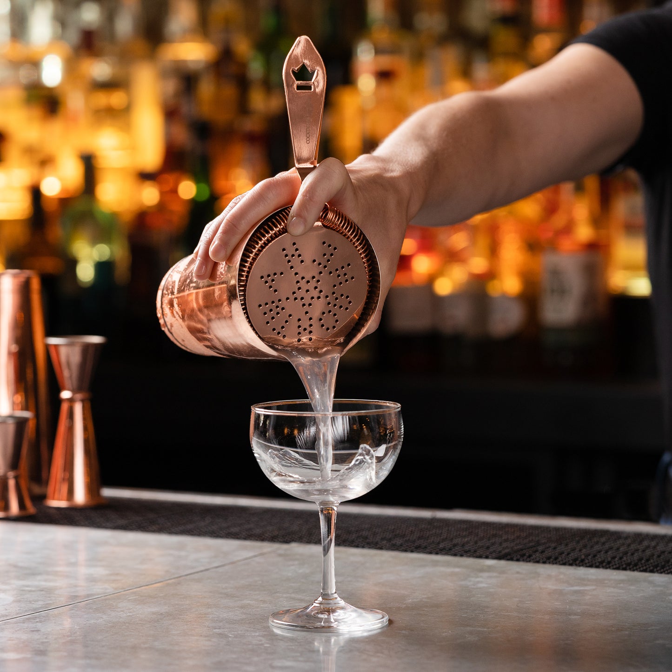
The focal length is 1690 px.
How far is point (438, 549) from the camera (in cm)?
123.2
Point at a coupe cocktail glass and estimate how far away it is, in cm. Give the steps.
Position in the image: (326, 482)
Edge pixels: (330, 629), (335, 401)
Size in pixels = √((335 − 330)² + (629 − 401)²) = 228 px
Actual size ≈ 14.1 cm
Depth = focal length × actual size / size in pixels = 1690 × 14.1 / 228 = 104.5 cm
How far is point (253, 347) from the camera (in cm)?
106.5
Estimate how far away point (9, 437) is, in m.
1.356
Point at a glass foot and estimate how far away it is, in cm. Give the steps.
Position in the image: (330, 617)
Edge pixels: (269, 617), (386, 617)
Size in pixels = 386 − 269 = 117 px
Actual size ≈ 7.2 cm
Depth = focal length × actual size / size in pixels = 1690 × 7.2 / 117 = 104.0 cm
